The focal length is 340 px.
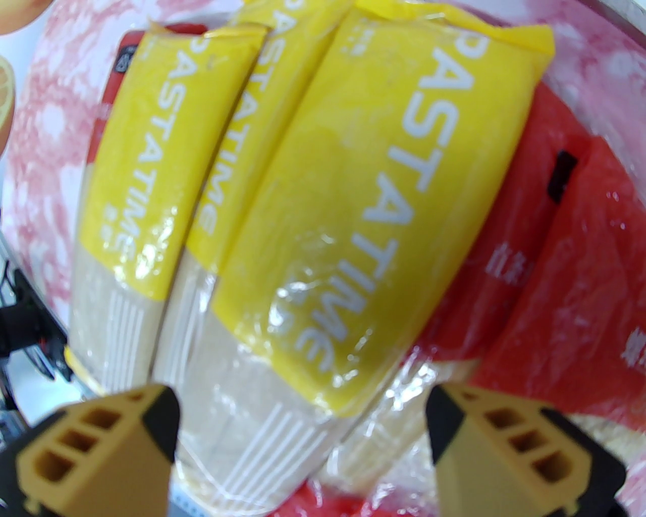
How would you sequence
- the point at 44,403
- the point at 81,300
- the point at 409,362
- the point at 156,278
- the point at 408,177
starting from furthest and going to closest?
the point at 44,403, the point at 81,300, the point at 156,278, the point at 409,362, the point at 408,177

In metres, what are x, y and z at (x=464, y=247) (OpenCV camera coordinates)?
(0.051, 0.001, 0.097)

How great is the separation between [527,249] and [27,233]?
1.653 feet

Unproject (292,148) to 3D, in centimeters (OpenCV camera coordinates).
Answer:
(-0.4, -3.5, 12.1)

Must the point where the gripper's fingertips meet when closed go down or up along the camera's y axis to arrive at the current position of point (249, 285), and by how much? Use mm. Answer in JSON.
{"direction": "up", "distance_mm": 33}

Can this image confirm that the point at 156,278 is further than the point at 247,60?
Yes

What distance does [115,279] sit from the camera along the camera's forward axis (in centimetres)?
17.6

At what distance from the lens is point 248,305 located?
0.130 m

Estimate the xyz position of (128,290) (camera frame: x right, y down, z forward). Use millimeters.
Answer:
(-101, 27, 175)

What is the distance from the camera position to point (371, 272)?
10.3 cm

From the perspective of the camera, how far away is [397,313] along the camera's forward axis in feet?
0.336

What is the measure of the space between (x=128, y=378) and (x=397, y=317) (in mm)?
190

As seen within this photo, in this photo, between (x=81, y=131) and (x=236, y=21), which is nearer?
(x=236, y=21)

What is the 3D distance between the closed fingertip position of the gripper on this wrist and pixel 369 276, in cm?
4.5

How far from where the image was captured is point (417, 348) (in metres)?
0.114

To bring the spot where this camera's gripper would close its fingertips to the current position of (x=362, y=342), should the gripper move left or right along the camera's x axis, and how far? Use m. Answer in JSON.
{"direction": "right", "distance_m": 0.017}

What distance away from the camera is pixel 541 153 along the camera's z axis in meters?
0.089

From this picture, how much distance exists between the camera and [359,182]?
10.3cm

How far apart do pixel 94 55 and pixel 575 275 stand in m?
0.390

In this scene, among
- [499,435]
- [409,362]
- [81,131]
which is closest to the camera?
[499,435]

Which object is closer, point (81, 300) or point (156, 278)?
point (156, 278)

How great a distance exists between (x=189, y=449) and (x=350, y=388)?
110 millimetres

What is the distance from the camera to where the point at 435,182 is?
0.298 feet

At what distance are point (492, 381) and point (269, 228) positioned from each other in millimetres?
101

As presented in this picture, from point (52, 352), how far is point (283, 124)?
1.326ft

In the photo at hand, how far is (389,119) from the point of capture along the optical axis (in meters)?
0.096

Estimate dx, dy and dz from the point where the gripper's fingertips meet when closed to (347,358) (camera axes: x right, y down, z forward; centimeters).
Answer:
(1.3, -1.0, 1.9)
